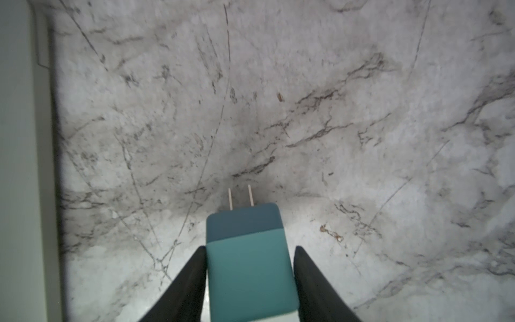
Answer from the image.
Q: lateral offset of the teal laptop charger located at (248,265) from the end effector's fingertips.
=> Left by 0.2 centimeters.
